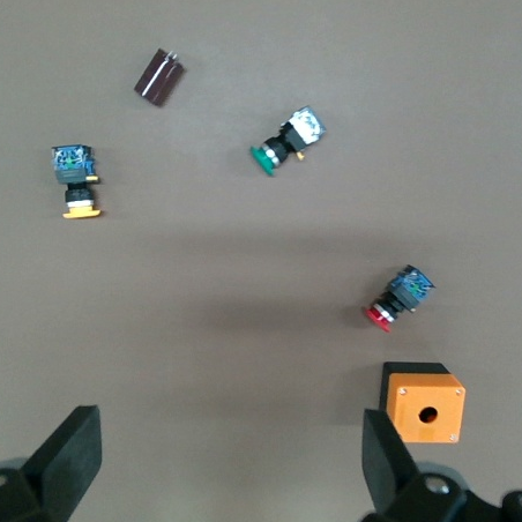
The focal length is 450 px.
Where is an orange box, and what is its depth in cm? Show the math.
Pixel: (422, 397)
Opposite edges: (421, 442), (423, 363)
Span in the image = sqrt((423 - 421)**2 + (442 - 363)**2) = 79 px
Physical span ~ 9.1 cm
Distance from the camera = focal length * physical span / span in the image = 450 * 9.1 / 79 = 51.8 cm
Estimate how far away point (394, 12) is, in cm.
47.2
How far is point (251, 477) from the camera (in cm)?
59.4
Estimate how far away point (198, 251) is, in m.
0.529
